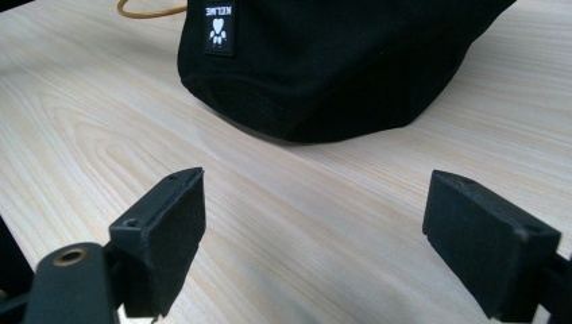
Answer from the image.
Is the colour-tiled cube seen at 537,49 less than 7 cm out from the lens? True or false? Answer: I don't see any colour-tiled cube in this image.
